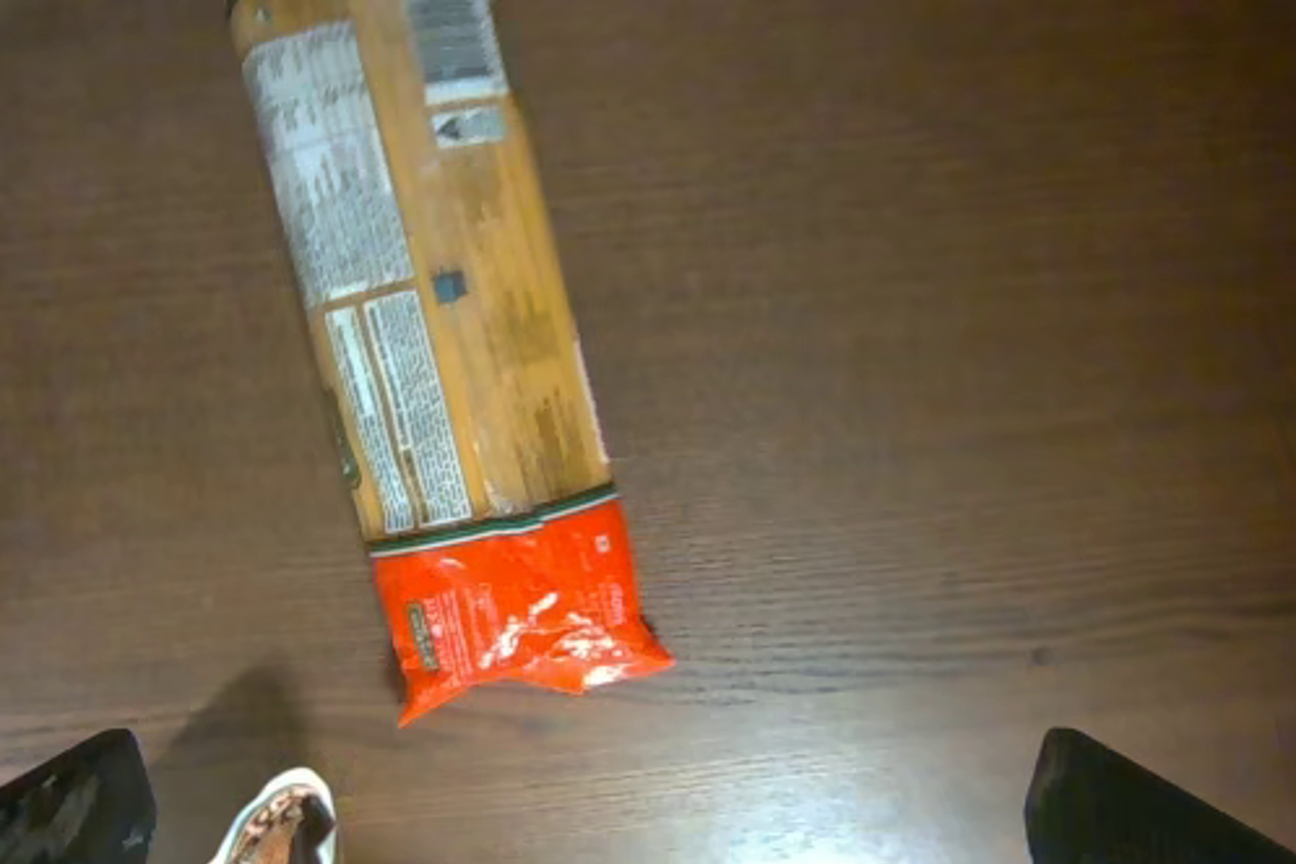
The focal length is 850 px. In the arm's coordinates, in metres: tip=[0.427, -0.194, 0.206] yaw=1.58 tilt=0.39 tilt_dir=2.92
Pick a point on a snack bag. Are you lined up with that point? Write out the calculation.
Snack bag: pixel (402, 165)
Spot straight below the gripper: (549, 544)
Error right in the image: about -0.047 m
Error up in the image: about 0.119 m
Image right, in the arm's axes = (cos(yaw), sin(yaw)) = (cos(1.58), sin(1.58)) = (-0.009, 1.000)
Image up, in the arm's axes = (-sin(yaw), cos(yaw)) = (-1.000, -0.009)
Move = error right * image right + error up * image up = -0.047 * (-0.009, 1.000) + 0.119 * (-1.000, -0.009) = (-0.119, -0.048) m
Target = tip + move = (0.427, -0.194) + (-0.119, -0.048) = (0.308, -0.242) m
Distance to move = sqrt((-0.119)^2 + (-0.048)^2) = 0.128 m
Lined up (within 0.02 m)? 0.128 >= 0.02, so no
